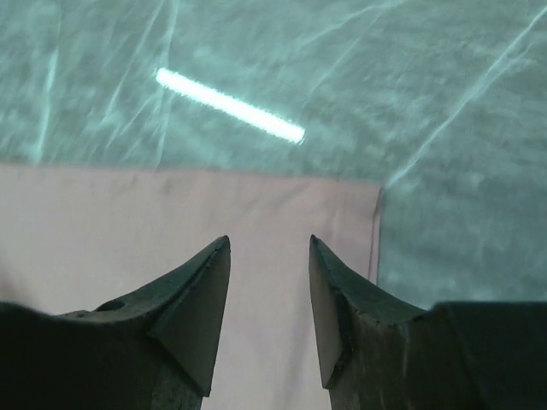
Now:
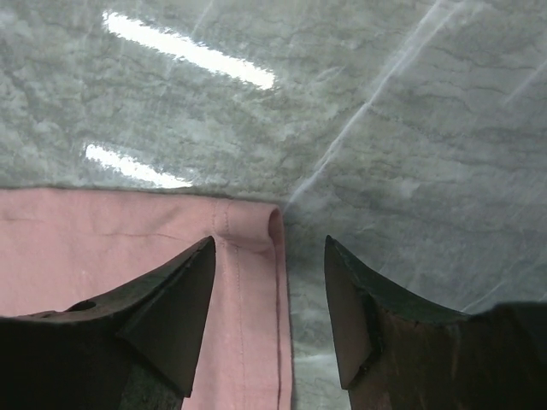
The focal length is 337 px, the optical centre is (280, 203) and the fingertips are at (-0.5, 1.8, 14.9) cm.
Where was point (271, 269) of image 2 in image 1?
[368, 240]
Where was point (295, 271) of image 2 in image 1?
[386, 242]
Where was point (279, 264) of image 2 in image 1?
[374, 236]
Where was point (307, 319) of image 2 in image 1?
[390, 283]
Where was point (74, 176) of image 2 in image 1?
[226, 161]
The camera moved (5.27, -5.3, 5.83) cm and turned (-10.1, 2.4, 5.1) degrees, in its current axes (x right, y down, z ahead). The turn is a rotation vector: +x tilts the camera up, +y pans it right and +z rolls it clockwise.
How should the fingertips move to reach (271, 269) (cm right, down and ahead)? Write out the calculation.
Same point in image 1: (368, 240)
Lens distortion: small
With the camera's turn undone = (368, 240) rotated by (10.1, -2.4, -5.1) degrees = (353, 173)
Shift in y = 173 - 269 = -96 px
Pixels from centre = 173 - 203 = -30 px
Depth = (focal length * move down - pixels from centre * move ahead) / shift = (337 * (-5.3) - (-30) * 5.83) / (-96) = (-1786.1 - (-174.9)) / (-96) = -1611.2 / (-96) = 16.8 cm
Right of the camera = (x - centre x) * depth / focal length = (271 - 280) * 16.8 / 337 = -0.4 cm
Down from the camera = (y - centre y) * depth / focal length = (269 - 203) * 16.8 / 337 = 3.3 cm
From the fingertips = (right, down, depth) - fingertips = (-0.4, 3.3, 16.8) - (-0.5, 1.8, 14.9) = (0.1, 1.5, 1.9) cm
Would the fingertips close on that exact spot? no
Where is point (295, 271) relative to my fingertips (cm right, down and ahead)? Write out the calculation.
Same point in image 1: (386, 242)
Lens distortion: small
With the camera's turn undone = (386, 242) rotated by (10.1, -2.4, -5.1) degrees = (371, 174)
Shift in y = 174 - 271 = -97 px
Pixels from centre = 174 - 203 = -29 px
Depth = (focal length * move down - pixels from centre * move ahead) / shift = (337 * (-5.3) - (-29) * 5.83) / (-97) = (-1786.1 - (-169.07)) / (-97) = -1617.03 / (-97) = 16.7 cm
Right of the camera = (x - centre x) * depth / focal length = (295 - 280) * 16.7 / 337 = 0.7 cm
Down from the camera = (y - centre y) * depth / focal length = (271 - 203) * 16.7 / 337 = 3.4 cm
From the fingertips = (right, down, depth) - fingertips = (0.7, 3.4, 16.7) - (-0.5, 1.8, 14.9) = (1.2, 1.6, 1.8) cm
Would the fingertips close on that exact spot? no
